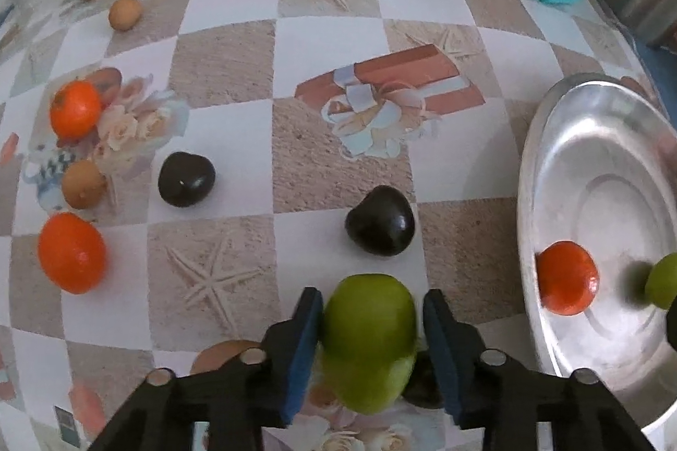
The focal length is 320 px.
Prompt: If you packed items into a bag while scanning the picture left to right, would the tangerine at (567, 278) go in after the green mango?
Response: yes

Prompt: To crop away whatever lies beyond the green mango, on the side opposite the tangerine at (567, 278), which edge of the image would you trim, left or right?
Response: left

